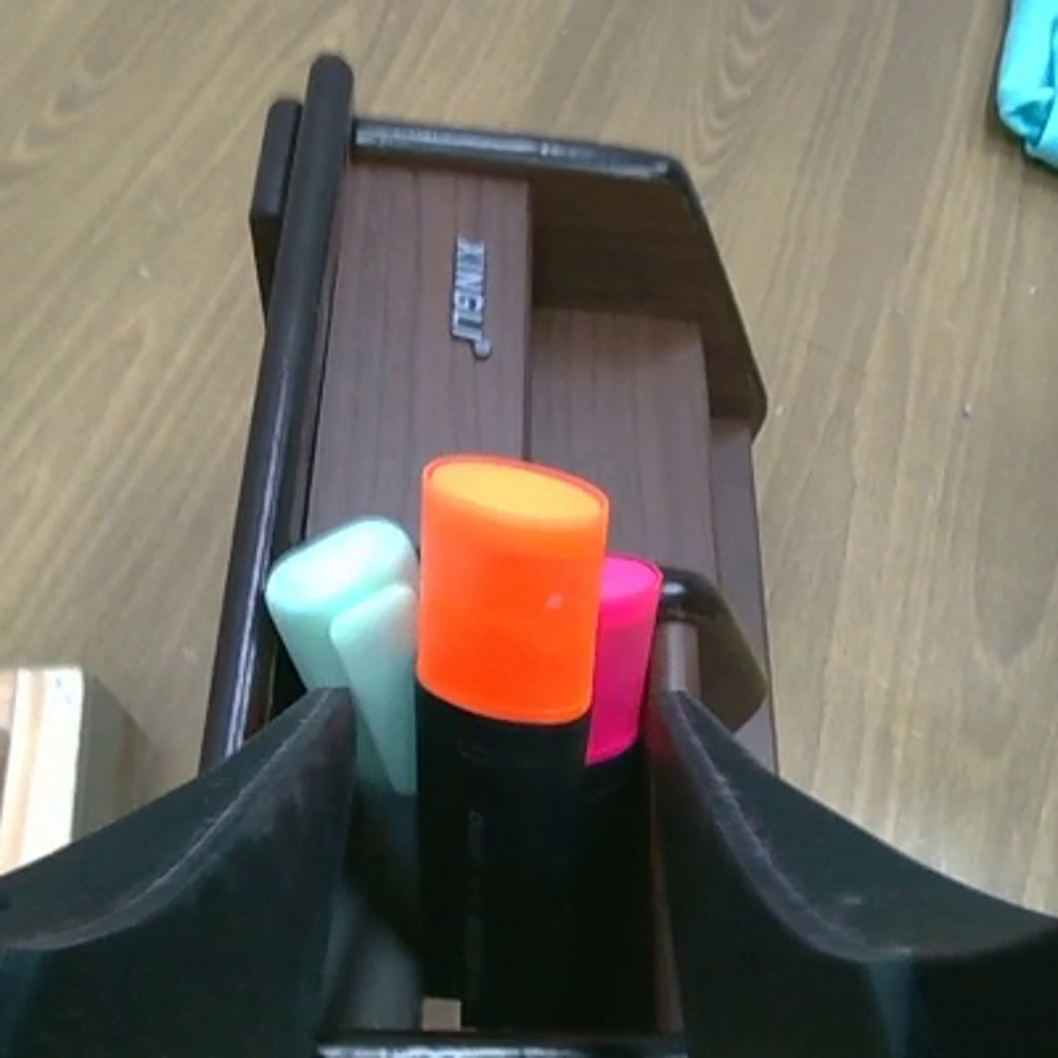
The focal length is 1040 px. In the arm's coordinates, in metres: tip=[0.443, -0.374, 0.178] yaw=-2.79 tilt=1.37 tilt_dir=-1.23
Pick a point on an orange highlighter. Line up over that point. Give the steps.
Orange highlighter: pixel (514, 530)
Where the gripper would land: (502, 714)
Offset right in the image ≈ 0.000 m
Offset up in the image ≈ 0.012 m
Image right, in the arm's axes = (cos(yaw), sin(yaw)) = (cos(-2.79), sin(-2.79)) = (-0.939, -0.344)
Image up, in the arm's axes = (-sin(yaw), cos(yaw)) = (0.344, -0.939)
Move = offset right × image right + offset up × image up = 0.000 × (-0.939, -0.344) + 0.012 × (0.344, -0.939) = (0.004, -0.011) m
Goal = tip + move = (0.443, -0.374) + (0.004, -0.011) = (0.447, -0.385) m
Length of the move = √(0.004² + (-0.011)²) = 0.012 m
Lined up before the move (within 0.02 m)? 0.012 < 0.02, so yes
